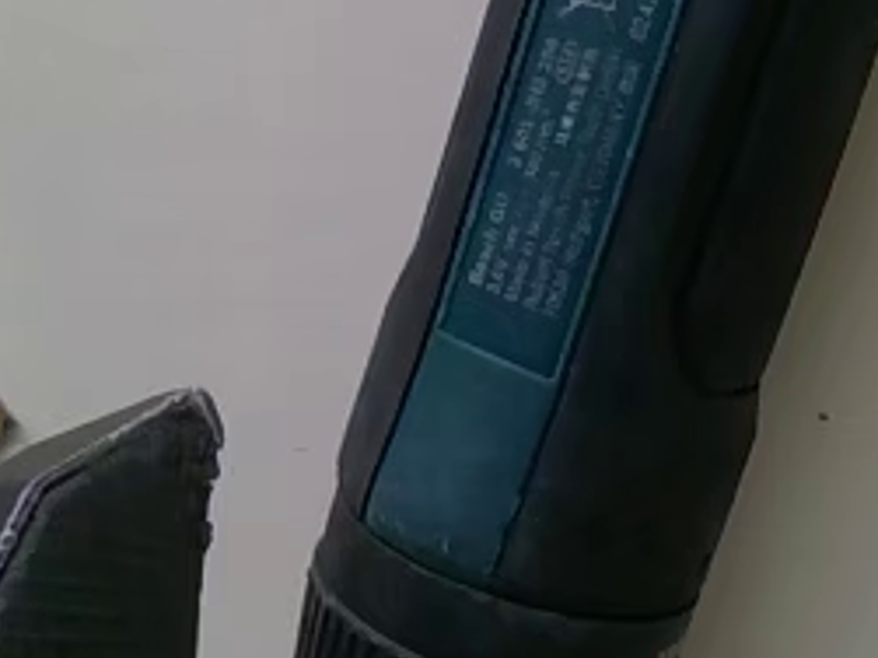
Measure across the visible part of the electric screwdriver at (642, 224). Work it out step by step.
True size ~ 3.1 cm
Edge pixels: (443, 159), (795, 275)
Size in the image = sqrt((795 - 443)**2 + (275 - 159)**2) = 371 px
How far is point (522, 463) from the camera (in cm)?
11.4
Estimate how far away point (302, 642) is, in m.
0.13
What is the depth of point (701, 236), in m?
0.11
